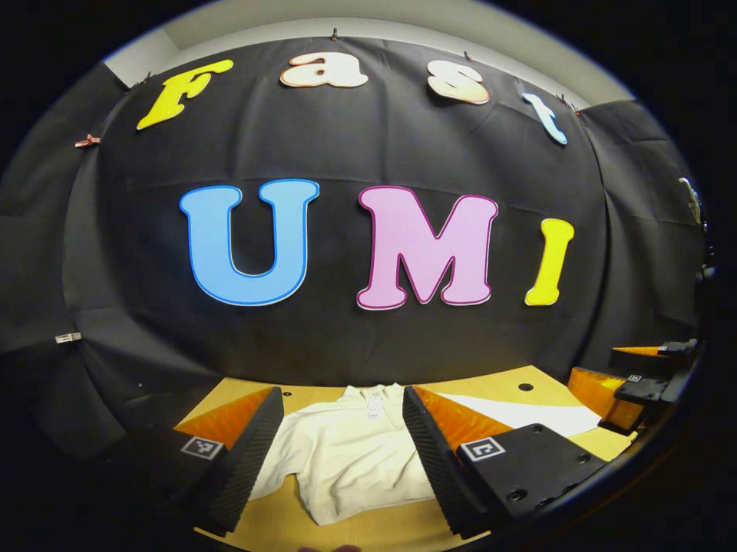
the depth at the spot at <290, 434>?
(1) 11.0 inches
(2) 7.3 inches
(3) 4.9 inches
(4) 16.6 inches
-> 4
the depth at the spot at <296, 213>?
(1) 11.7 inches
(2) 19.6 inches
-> 2
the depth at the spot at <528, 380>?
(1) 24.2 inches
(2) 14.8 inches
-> 1
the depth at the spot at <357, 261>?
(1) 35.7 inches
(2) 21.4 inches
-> 2
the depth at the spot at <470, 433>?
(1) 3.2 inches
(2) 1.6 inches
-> 1
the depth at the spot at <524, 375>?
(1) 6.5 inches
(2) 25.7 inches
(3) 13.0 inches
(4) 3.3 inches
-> 2
